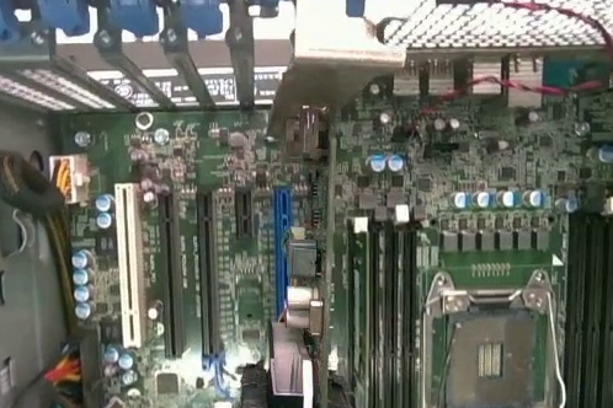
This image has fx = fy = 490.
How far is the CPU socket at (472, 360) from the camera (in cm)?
28.6
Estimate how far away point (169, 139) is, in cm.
25.9
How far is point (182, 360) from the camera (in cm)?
27.0
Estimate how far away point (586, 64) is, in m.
0.251
